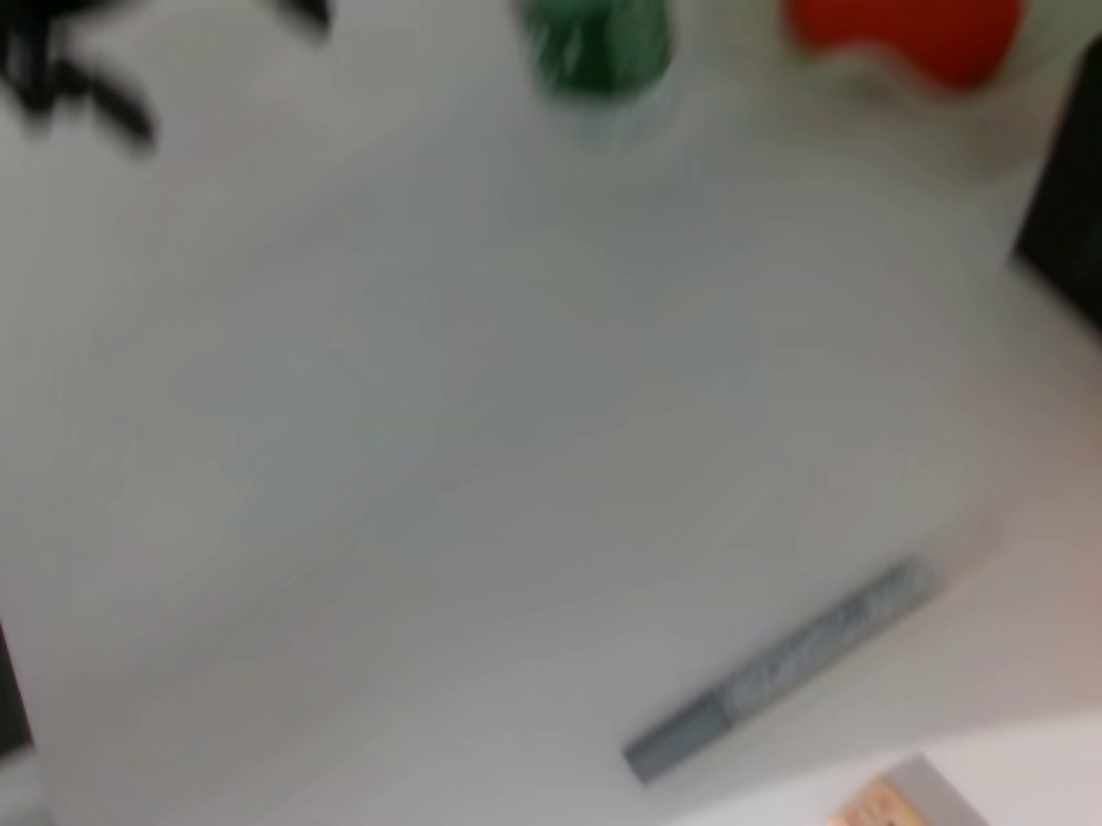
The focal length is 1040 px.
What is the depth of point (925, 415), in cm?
34.2
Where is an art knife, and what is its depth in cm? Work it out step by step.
Location: (784, 661)
Edge pixels: (630, 768), (929, 568)
Span in the image = √((929 - 630)² + (768 - 568)²) = 360 px
Actual span ≈ 11.0 cm
Distance from the camera = focal length × actual span / span in the image = 1040 × 11.0 / 360 = 31.8 cm
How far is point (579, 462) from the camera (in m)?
0.35
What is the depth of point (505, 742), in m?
0.32
